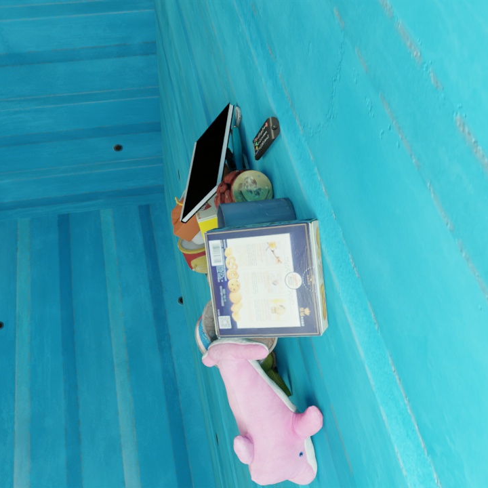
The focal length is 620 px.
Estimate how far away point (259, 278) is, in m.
0.779
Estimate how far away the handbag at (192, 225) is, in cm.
140.2
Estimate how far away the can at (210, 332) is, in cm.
102.3
